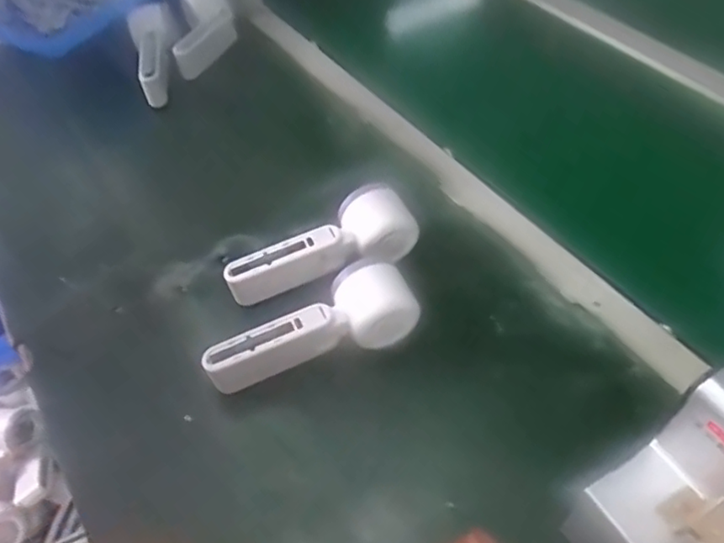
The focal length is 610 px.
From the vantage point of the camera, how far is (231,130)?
86.4 cm

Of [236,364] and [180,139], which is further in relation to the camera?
[180,139]

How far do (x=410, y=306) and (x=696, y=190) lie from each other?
124.8 cm

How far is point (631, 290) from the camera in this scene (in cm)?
149.3

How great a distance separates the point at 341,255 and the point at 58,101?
29.4cm

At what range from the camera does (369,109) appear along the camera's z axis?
0.643 m

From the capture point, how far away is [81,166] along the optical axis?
29.18 inches

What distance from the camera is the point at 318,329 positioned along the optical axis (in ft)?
1.497

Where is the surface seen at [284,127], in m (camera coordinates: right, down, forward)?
(-0.117, -0.218, 0.923)

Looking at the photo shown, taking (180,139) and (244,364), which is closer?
(244,364)

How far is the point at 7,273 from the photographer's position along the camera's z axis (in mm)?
1037

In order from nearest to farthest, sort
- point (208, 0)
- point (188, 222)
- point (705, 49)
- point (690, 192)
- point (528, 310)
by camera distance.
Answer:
point (528, 310) < point (208, 0) < point (188, 222) < point (705, 49) < point (690, 192)

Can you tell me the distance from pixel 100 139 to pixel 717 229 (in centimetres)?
133.4

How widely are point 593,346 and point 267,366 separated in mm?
253

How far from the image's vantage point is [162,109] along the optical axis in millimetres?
710

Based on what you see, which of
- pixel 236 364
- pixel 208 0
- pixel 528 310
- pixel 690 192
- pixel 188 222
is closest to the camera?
pixel 236 364

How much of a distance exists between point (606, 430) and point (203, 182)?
26.45 inches

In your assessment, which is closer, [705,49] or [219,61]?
[219,61]

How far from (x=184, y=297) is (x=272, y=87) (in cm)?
44.1

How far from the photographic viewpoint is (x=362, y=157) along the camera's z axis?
2.038ft

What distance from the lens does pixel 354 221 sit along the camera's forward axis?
0.522 metres

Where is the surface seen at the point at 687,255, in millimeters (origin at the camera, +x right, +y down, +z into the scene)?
(760, -36, 1424)

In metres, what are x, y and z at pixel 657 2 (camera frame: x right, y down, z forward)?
(0.613, -0.558, 1.263)
